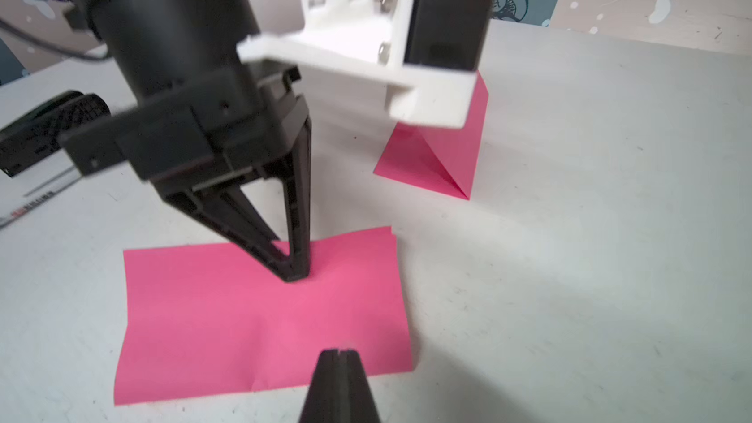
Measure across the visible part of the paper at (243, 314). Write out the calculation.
Real span: about 14.9 cm
Edge pixels: (127, 327), (403, 298)
Span in the image = sqrt((403 - 127)^2 + (327 - 298)^2) = 278 px
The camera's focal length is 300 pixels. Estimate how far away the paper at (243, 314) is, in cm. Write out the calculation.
Distance = focal length * real span / span in the image = 300 * 14.9 / 278 = 16.1 cm
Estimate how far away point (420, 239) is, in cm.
20.4
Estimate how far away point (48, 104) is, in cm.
31.1
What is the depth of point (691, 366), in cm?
14.6
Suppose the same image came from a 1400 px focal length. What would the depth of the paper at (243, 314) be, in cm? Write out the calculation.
Distance = focal length * real span / span in the image = 1400 * 14.9 / 278 = 75.0 cm
